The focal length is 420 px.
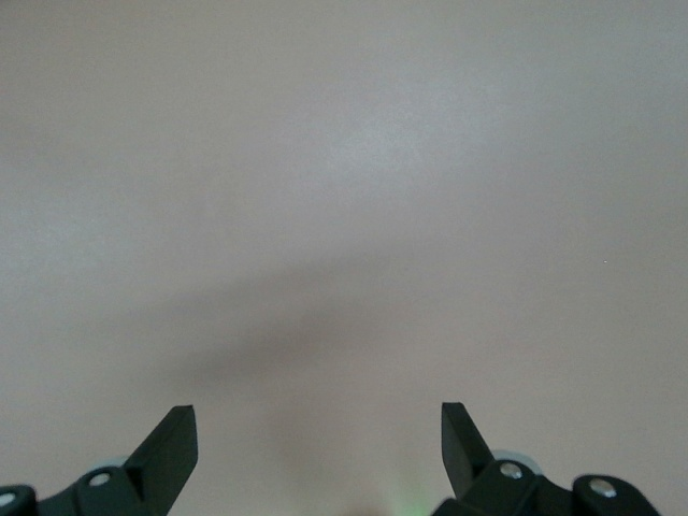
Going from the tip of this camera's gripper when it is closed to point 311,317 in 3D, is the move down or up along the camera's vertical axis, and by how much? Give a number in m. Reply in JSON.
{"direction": "down", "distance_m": 0.030}

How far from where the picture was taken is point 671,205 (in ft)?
2.026

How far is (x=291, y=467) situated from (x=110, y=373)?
1.083 ft

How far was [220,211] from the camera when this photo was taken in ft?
2.055

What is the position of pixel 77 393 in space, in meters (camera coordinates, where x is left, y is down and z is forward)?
(0.435, 0.217, 0.666)

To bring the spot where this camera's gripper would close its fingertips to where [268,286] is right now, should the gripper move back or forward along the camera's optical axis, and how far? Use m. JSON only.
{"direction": "forward", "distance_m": 0.478}

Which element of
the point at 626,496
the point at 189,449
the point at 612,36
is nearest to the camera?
the point at 626,496

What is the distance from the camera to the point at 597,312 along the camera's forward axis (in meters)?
0.642

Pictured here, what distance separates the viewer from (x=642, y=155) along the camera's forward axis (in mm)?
608

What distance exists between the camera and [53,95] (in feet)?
1.982

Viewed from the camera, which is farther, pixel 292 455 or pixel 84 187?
pixel 292 455

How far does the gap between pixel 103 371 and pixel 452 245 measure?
58.5cm

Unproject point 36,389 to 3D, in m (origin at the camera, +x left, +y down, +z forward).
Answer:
(0.502, 0.210, 0.666)

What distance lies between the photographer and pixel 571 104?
59.9 centimetres

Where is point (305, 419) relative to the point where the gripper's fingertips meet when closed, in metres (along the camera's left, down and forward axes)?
(0.055, 0.199, 0.506)

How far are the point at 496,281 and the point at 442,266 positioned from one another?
8.6 cm

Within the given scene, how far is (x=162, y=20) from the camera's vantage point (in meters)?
0.589

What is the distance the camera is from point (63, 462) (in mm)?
682

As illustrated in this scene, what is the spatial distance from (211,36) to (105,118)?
0.648 ft

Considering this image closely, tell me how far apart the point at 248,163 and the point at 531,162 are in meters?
0.418

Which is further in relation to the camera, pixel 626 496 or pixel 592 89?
pixel 592 89

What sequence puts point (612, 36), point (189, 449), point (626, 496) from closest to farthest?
point (626, 496)
point (189, 449)
point (612, 36)

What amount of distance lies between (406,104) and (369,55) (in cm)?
8.8

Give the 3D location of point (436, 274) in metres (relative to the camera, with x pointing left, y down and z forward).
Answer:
(-0.138, 0.023, 0.636)

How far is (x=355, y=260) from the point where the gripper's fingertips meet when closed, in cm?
47.5

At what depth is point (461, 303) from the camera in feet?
2.105

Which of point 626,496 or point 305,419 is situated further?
point 305,419
